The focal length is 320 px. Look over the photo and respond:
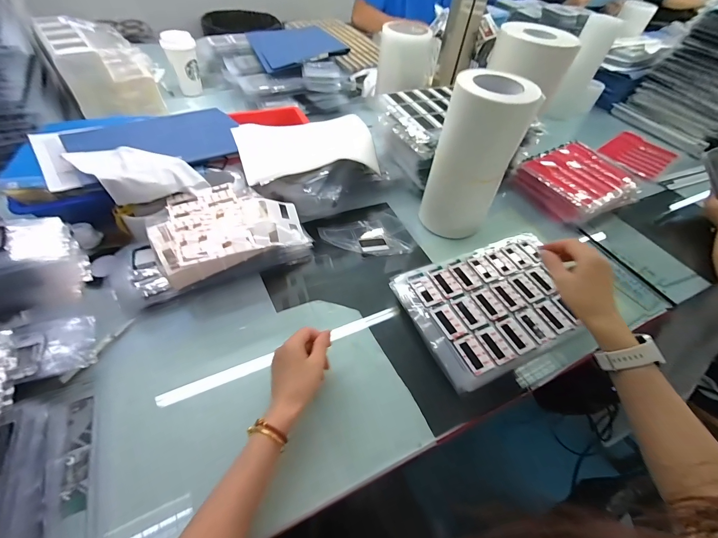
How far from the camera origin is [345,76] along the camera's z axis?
98.8 centimetres

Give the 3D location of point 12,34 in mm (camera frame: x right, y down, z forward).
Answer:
(-694, -469, 634)

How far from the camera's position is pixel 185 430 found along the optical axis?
1.383 feet

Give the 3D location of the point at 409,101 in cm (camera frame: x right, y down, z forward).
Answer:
(11.3, -37.5, 71.0)

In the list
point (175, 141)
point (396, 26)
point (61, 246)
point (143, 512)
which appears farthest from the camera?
point (396, 26)

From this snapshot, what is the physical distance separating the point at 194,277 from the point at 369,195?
40.1cm

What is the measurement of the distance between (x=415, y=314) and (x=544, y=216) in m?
0.459

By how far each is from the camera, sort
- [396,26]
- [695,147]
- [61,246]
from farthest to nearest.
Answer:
[695,147] → [396,26] → [61,246]

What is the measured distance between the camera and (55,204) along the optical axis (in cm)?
54.9

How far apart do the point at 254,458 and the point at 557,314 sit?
482 millimetres

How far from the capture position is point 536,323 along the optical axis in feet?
1.622

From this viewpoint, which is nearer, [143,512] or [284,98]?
[143,512]

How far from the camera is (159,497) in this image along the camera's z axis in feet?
1.272

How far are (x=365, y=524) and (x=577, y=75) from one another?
52.94 inches

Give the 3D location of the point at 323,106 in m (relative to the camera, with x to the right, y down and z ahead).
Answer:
(-0.103, -0.467, 0.908)

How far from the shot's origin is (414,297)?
51.1 centimetres

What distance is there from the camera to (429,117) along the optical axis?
66.3cm

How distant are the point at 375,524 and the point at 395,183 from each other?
0.671 meters

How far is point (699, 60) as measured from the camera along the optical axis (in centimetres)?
103.0

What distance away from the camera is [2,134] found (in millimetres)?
654

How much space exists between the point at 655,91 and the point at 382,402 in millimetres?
1441

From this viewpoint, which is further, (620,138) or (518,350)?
(620,138)
